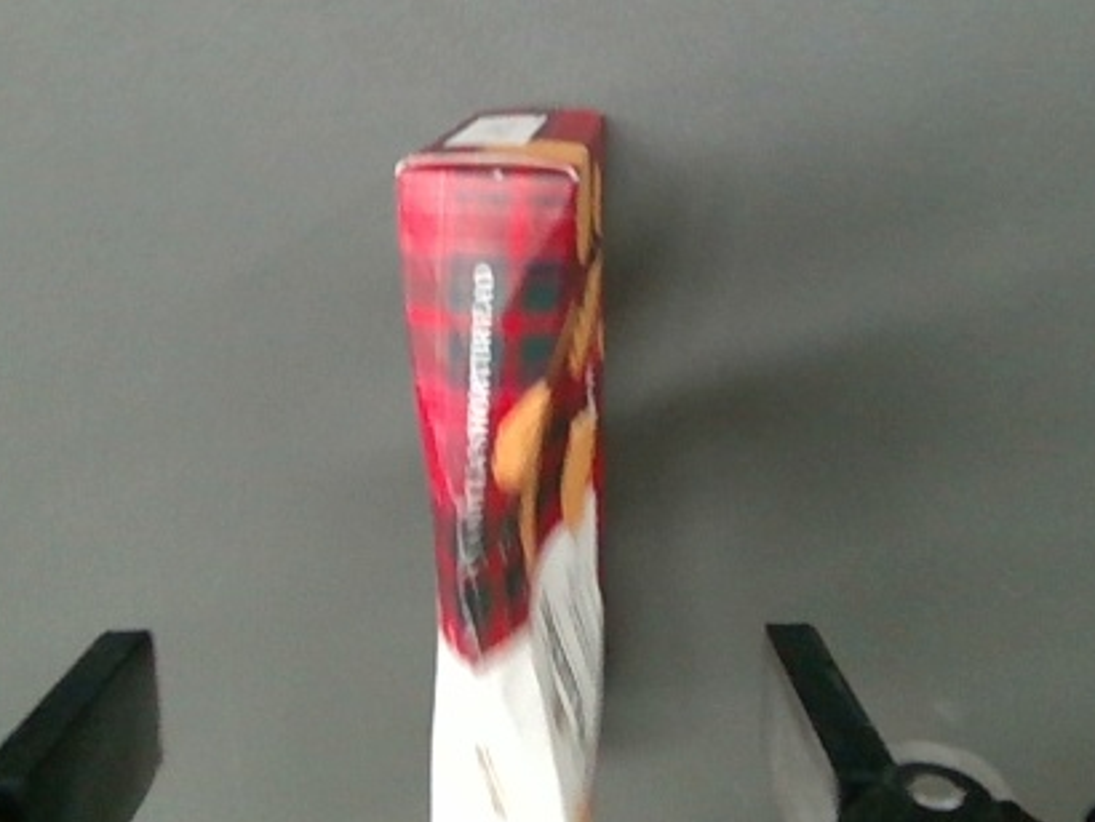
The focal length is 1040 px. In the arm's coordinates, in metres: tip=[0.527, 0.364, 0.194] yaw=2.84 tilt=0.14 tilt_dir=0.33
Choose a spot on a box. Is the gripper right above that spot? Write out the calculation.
Box: pixel (519, 449)
Going straight down, the gripper lands at: (514, 438)
Error right in the image: about 0.000 m
Error up in the image: about -0.004 m
Image right, in the arm's axes = (cos(yaw), sin(yaw)) = (cos(2.84), sin(2.84)) = (-0.955, 0.297)
Image up, in the arm's axes = (-sin(yaw), cos(yaw)) = (-0.297, -0.955)
Move = error right * image right + error up * image up = 0.000 * (-0.955, 0.297) + (-0.004) * (-0.297, -0.955) = (0.001, 0.004) m
New position = tip + move = (0.527, 0.364) + (0.001, 0.004) = (0.528, 0.368) m
Length of the move = sqrt(0.001^2 + 0.004^2) = 0.004 m
Lined up (within 0.02 m)? 0.004 < 0.02, so yes
